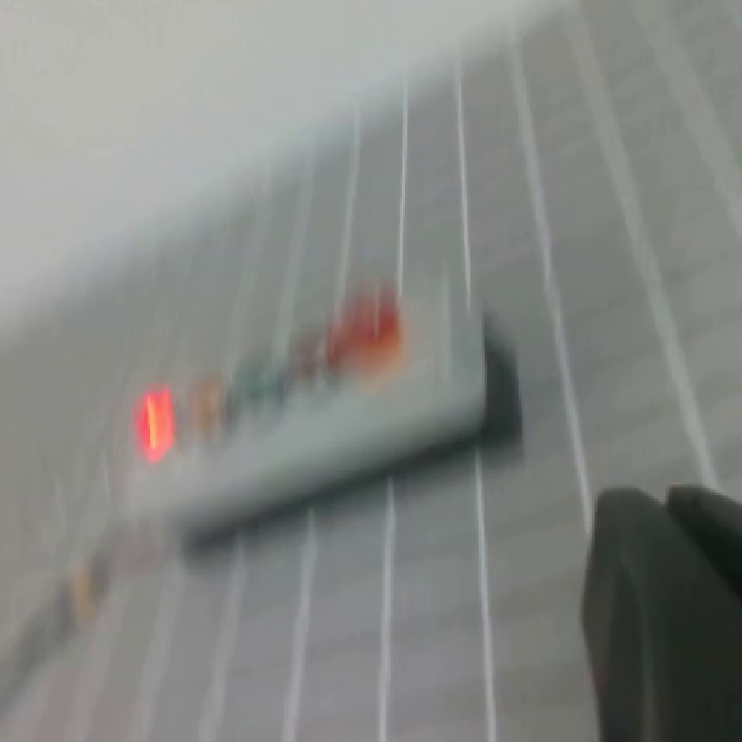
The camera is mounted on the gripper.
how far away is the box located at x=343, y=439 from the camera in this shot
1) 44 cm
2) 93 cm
1
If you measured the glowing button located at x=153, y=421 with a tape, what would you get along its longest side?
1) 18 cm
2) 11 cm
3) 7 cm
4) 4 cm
4
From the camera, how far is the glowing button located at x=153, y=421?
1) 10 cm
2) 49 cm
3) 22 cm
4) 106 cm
2
